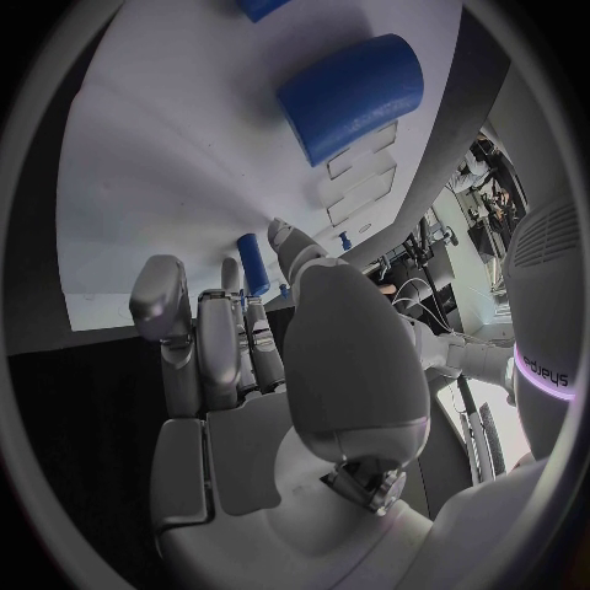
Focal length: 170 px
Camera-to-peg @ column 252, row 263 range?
0.119 meters

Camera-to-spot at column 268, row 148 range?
0.078 meters

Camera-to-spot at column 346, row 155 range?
0.089 meters

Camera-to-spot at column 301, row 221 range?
0.162 meters

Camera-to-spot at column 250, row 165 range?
0.082 meters

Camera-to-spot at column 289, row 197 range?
0.123 meters

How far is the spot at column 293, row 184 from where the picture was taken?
0.112 meters

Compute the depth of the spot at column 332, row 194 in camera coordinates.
0.116 meters

